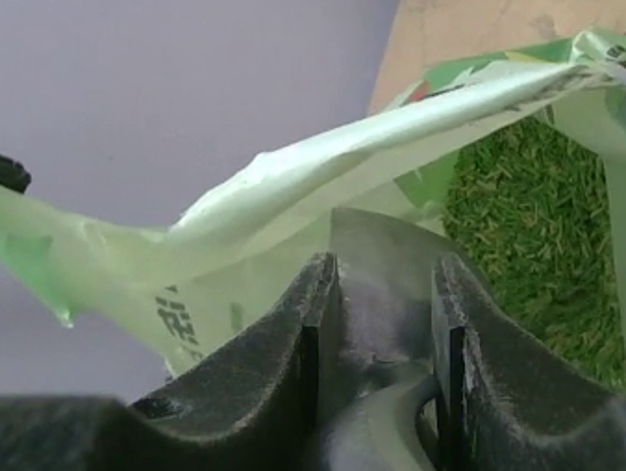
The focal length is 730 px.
* **camera-to-surface at <332, 386> distance:** 11.8 cm
* **farther object (the surface at <538, 444> | the surface at <325, 62>):** The surface at <325, 62>
* **the surface at <538, 444> to the surface at <593, 225> straight line:** 28.2 cm
